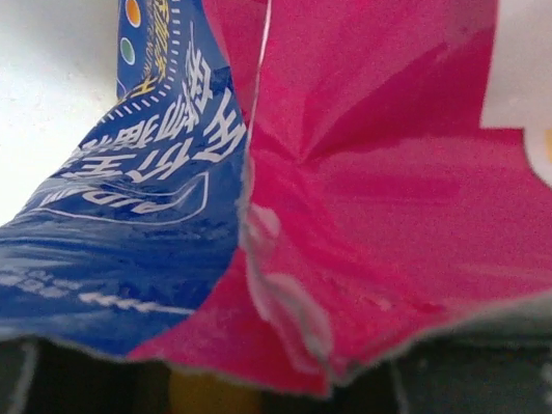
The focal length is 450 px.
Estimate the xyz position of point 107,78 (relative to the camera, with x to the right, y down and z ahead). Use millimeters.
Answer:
(-86, -66, 218)

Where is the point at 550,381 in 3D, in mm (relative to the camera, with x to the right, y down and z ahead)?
(23, 15, 40)

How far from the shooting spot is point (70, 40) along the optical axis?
0.199 m

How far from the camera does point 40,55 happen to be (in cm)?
19.2

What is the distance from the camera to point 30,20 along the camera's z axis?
18.4cm

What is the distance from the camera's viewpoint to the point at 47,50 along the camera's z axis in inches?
7.60

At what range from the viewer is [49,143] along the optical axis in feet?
0.680

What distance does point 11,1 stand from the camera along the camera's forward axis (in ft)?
0.579

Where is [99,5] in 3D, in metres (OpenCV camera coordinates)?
(-0.085, -0.097, 0.203)

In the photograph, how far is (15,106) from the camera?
0.625 ft

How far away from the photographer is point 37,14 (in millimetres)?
186

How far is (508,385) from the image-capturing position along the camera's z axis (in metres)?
0.045
